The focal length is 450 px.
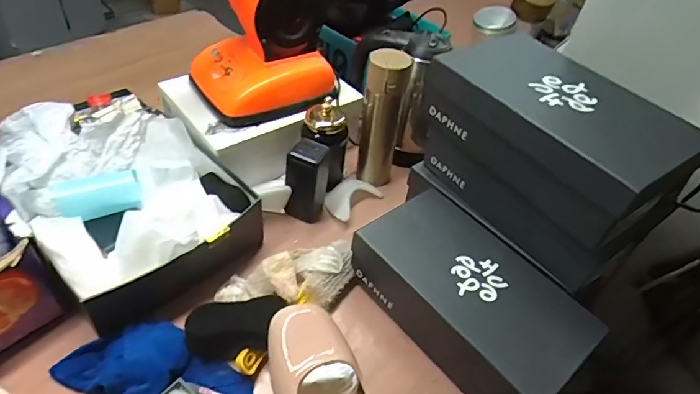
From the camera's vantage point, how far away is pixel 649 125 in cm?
61.5

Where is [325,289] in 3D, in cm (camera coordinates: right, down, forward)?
(-3.4, 12.7, 61.9)

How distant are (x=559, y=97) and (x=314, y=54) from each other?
40.0 centimetres

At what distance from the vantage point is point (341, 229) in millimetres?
741

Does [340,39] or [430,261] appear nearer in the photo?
[430,261]

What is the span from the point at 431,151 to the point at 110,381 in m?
0.527

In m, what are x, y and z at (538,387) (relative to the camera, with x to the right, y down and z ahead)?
(0.199, 0.201, 0.478)

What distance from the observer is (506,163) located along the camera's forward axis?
543mm

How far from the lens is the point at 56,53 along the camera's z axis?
3.420ft

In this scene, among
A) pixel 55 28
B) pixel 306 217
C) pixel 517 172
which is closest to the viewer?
pixel 517 172

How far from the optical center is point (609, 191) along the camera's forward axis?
46.2 cm

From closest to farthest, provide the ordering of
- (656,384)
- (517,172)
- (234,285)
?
(517,172)
(234,285)
(656,384)

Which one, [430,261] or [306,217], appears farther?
[306,217]

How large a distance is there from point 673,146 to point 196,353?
676 mm

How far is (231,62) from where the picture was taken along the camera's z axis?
2.420 ft

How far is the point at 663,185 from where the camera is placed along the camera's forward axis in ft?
2.032

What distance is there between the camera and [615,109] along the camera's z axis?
25.96 inches

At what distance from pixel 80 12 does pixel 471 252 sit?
2.344 metres

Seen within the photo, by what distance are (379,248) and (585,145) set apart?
1.481 feet

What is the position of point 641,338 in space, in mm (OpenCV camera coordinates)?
(529, 256, 821)

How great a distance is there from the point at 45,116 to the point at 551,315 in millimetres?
767

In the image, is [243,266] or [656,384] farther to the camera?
[656,384]

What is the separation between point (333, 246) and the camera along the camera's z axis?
67.2 cm
